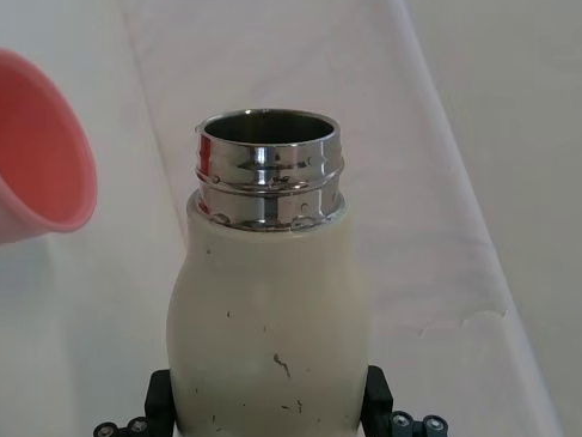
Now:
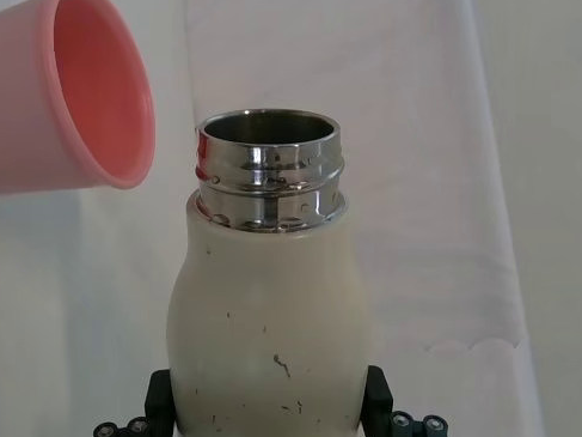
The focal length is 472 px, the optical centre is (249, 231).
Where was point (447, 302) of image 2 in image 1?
[430, 284]
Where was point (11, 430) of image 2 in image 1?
out of view
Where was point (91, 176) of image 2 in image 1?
[32, 227]
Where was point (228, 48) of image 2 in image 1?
[180, 75]
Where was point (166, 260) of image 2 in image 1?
[149, 289]
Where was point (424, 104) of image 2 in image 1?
[375, 97]
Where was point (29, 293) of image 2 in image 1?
[7, 345]
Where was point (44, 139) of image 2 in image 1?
out of view
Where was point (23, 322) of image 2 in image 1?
[5, 374]
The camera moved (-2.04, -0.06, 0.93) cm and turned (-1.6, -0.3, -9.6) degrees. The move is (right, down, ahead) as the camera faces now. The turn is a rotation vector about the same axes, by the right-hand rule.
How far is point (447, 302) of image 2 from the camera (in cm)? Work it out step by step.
In image 1: (430, 284)
Lens distortion: small
With the camera's turn undone = (430, 284) rotated by (1.6, 0.3, 9.6) degrees = (422, 300)
Parallax in x = 422 - 447 = -25 px
Pixels from centre = 422 - 249 = 173 px
Depth = (focal length * move right - pixels from centre * move ahead) / parallax = (472 * (-2.04) - 173 * 0.93) / (-25) = (-962.88 - 160.89) / (-25) = -1123.77 / (-25) = 45.0 cm
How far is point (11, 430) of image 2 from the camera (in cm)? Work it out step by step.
In image 1: out of view, so can't triangulate
Depth by eye ~ 19.9 cm
